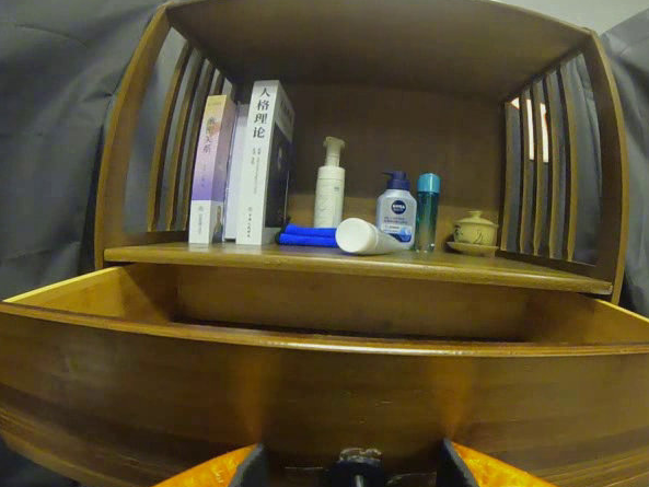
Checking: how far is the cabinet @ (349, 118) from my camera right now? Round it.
26in

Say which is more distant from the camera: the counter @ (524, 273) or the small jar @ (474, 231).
The small jar

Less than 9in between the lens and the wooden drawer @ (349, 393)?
Yes

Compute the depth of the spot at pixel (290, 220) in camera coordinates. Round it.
25in

